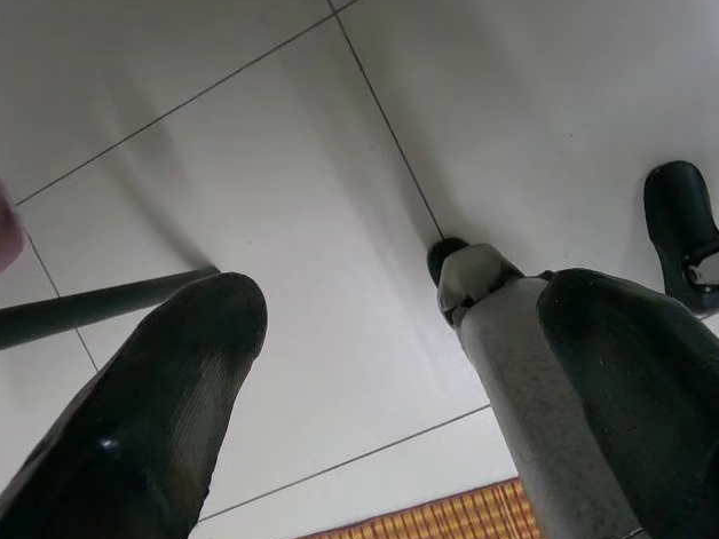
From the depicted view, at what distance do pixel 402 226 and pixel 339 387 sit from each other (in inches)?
9.36

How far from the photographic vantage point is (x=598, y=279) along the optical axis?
0.086 metres

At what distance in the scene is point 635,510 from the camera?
0.245 feet

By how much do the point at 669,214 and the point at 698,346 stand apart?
1.938 feet

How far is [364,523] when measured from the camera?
0.686m

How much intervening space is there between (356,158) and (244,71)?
0.191 metres

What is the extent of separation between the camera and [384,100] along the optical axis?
0.596 metres

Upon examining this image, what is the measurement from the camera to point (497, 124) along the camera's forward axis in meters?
0.584

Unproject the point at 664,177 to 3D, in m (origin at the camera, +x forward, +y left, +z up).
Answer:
(0.553, -0.367, 0.110)

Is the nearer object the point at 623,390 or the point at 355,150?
the point at 623,390

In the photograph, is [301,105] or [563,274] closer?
[563,274]

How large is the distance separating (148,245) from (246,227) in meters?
0.147

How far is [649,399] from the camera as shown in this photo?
2.68 inches

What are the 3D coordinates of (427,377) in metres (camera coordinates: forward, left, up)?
(0.625, -0.092, -0.144)

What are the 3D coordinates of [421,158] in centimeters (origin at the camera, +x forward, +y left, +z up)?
(59.9, -8.0, 14.3)

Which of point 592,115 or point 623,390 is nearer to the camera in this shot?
point 623,390

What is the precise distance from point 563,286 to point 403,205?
20.51 inches

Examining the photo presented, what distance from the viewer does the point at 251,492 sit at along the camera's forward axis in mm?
684

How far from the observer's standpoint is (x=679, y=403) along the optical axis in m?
0.062

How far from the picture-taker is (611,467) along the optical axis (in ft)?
0.270

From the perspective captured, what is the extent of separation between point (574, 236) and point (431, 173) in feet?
0.644
